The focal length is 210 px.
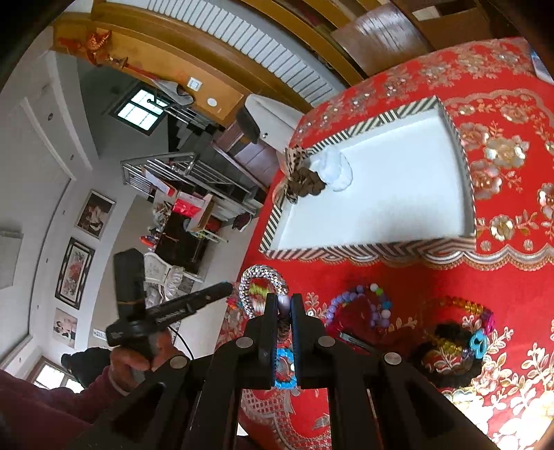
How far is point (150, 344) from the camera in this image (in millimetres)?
199

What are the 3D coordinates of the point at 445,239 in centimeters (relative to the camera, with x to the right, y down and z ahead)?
(14.1, -0.6, 14.2)

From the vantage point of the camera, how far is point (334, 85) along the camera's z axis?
2.909ft

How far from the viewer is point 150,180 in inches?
107.14

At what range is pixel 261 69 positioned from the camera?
0.842 m

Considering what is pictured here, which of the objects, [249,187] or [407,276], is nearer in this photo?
[407,276]

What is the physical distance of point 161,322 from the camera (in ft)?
0.641

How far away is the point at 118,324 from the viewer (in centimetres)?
18.0

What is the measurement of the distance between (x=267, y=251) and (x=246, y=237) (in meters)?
2.082

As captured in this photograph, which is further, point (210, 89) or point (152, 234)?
point (152, 234)

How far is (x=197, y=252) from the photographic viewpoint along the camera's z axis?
333.0cm

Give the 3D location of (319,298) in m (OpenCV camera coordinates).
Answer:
(0.054, 0.070, 0.276)

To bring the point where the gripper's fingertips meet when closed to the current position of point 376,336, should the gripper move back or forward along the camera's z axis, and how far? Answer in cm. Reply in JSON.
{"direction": "forward", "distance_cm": 6.1}

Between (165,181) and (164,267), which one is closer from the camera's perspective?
(165,181)

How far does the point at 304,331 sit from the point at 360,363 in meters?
0.030

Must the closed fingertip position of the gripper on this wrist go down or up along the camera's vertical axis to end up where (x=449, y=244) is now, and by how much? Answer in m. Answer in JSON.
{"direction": "up", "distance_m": 0.037}

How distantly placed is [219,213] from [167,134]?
258.7cm

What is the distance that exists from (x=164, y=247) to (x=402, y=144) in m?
3.463

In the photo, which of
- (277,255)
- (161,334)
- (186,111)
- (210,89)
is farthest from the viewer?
(186,111)

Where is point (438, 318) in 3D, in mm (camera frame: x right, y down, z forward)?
(147, 67, 148)

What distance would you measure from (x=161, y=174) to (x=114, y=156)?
2.157 m

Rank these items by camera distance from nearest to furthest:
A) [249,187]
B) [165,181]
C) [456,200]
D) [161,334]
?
[456,200] → [161,334] → [249,187] → [165,181]

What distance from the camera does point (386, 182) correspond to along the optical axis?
0.258m

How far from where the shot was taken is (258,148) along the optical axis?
0.994 metres

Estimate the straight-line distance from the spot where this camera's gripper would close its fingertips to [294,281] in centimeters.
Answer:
20.2

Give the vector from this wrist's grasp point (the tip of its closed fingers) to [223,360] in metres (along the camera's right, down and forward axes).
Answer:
(-0.021, 0.005, -0.062)

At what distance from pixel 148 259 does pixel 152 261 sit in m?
0.079
